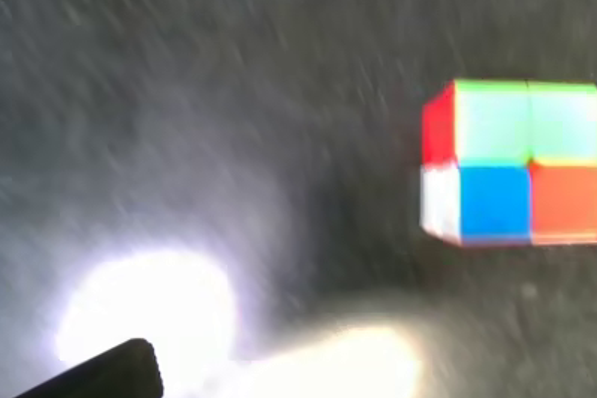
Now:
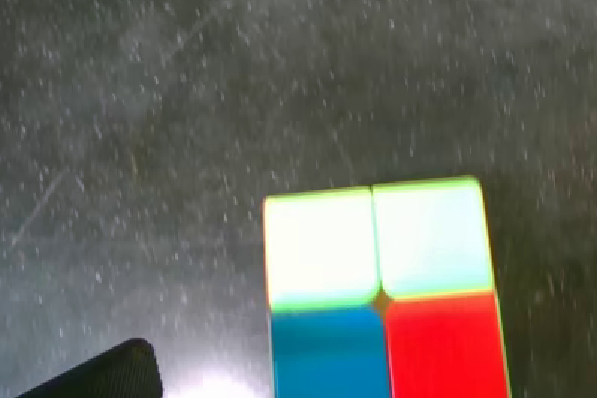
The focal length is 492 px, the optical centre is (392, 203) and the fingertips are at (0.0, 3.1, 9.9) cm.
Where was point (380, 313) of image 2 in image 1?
[528, 170]
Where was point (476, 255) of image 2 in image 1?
[593, 139]
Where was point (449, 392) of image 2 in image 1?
[566, 223]
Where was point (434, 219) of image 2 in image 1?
[569, 111]
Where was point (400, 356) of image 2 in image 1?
[538, 198]
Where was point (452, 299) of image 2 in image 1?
[575, 167]
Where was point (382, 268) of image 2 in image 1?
[532, 140]
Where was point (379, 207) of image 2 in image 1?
[533, 97]
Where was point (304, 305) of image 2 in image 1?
[478, 158]
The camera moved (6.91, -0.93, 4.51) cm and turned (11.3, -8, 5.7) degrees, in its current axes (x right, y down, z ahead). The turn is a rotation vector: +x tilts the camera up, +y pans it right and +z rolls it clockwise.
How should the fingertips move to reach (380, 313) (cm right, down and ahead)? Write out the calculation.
In image 1: (528, 170)
Lens distortion: small
With the camera's turn undone = (528, 170) rotated by (-11.3, 8, -5.7) degrees = (607, 251)
Disparity in x = 607 − 380 = 227 px
Pixels from centre = 607 − 392 = 215 px
Depth = (focal length × move right − pixels from centre × move ahead) ÷ disparity = (492 × 6.91 − 215 × 4.51) ÷ 227 = (3399.72 − 969.65) ÷ 227 = 2430.07 ÷ 227 = 10.7 cm
Right of the camera = (x − centre x) × depth ÷ focal length = (380 − 392) × 10.7 ÷ 492 = -0.3 cm
Down from the camera = (y − centre y) × depth ÷ focal length = (313 − 203) × 10.7 ÷ 492 = 2.4 cm
From the fingertips = (right, down, depth) − fingertips = (-0.3, 2.4, 10.7) − (0.0, 3.1, 9.9) = (-0.3, -0.7, 0.8) cm
Would closing now pinch that exact spot? maybe
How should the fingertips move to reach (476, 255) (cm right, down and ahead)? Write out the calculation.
In image 1: (593, 139)
Lens distortion: small
With the camera's turn undone = (593, 139) rotated by (-11.3, 8, -5.7) degrees = (673, 211)
Disparity in x = 673 − 476 = 197 px
Pixels from centre = 673 − 392 = 281 px
Depth = (focal length × move right − pixels from centre × move ahead) ÷ disparity = (492 × 6.91 − 281 × 4.51) ÷ 197 = (3399.72 − 1267.31) ÷ 197 = 2132.41 ÷ 197 = 10.8 cm
Right of the camera = (x − centre x) × depth ÷ focal length = (476 − 392) × 10.8 ÷ 492 = 1.8 cm
Down from the camera = (y − centre y) × depth ÷ focal length = (255 − 203) × 10.8 ÷ 492 = 1.1 cm
From the fingertips = (right, down, depth) − fingertips = (1.8, 1.1, 10.8) − (0.0, 3.1, 9.9) = (1.8, -2.0, 0.9) cm
Would closing now pinch that exact spot? no
